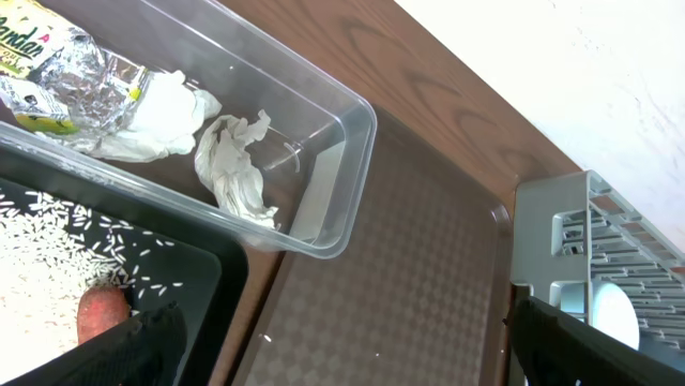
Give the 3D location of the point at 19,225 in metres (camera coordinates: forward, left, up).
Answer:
(0.220, 0.208, -0.020)

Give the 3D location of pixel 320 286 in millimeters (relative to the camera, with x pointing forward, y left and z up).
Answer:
(326, 23, -87)

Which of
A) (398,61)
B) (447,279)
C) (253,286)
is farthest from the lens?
(398,61)

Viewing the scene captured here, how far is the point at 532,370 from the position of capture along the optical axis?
85mm

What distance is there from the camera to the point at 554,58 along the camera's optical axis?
1.616ft

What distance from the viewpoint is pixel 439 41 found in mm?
518

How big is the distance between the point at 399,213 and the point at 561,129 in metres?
0.399

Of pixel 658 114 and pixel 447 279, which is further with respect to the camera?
pixel 658 114

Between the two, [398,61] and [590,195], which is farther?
[590,195]

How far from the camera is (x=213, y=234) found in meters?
0.265

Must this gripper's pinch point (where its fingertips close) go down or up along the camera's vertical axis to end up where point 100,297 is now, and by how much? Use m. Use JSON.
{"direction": "down", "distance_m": 0.031}

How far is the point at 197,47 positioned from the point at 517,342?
10.78 inches

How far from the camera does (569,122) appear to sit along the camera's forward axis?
1.919 ft

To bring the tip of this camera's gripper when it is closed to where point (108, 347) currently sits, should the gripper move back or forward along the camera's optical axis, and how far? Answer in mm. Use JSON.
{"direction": "back", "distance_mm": 29}

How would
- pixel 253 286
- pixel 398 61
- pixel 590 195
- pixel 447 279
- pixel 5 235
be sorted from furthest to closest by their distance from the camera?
pixel 590 195 → pixel 398 61 → pixel 447 279 → pixel 253 286 → pixel 5 235

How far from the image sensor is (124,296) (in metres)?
0.242

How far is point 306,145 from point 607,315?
0.414 meters

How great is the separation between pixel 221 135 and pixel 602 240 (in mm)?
615

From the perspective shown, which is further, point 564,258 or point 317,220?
point 564,258

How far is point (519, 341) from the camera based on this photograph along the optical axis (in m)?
0.092

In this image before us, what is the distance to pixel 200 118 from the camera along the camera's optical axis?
0.943 ft

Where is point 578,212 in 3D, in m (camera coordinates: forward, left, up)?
(0.450, -0.304, -0.025)

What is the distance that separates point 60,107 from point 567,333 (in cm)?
24.9

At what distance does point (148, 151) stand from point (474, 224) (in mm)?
389

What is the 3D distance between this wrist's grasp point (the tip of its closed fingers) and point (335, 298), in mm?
245

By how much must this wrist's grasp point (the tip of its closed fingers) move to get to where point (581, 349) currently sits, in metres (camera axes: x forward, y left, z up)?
(-0.027, -0.048, 0.003)

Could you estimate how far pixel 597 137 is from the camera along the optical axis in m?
0.596
